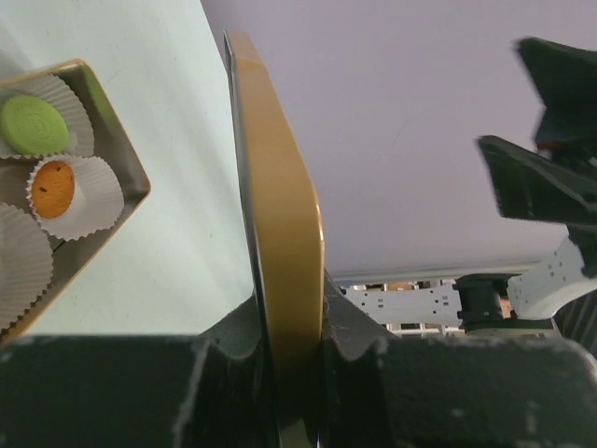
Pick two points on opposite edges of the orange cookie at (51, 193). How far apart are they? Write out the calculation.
Actual span ≈ 4.1 cm
Endpoints: (46, 217), (59, 161)
Apparent span = √((59 − 46)² + (217 − 161)²) = 57 px
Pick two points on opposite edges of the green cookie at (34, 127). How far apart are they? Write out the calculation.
Actual span ≈ 4.3 cm
Endpoints: (34, 96), (34, 154)
Apparent span = 154 − 96 = 58 px
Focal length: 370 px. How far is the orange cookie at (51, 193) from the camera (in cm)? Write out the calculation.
Depth = focal length × actual span ÷ apparent span = 370 × 4.1 ÷ 57 = 26.6 cm
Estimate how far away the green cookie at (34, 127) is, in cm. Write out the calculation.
Depth = focal length × actual span ÷ apparent span = 370 × 4.3 ÷ 58 = 27.4 cm
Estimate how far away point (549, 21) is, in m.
0.597
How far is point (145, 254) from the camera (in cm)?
38.1
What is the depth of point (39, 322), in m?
0.261
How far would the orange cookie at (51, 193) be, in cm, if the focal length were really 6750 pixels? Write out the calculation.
Depth = focal length × actual span ÷ apparent span = 6750 × 4.1 ÷ 57 = 485.5 cm
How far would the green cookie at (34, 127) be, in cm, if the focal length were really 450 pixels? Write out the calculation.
Depth = focal length × actual span ÷ apparent span = 450 × 4.3 ÷ 58 = 33.4 cm
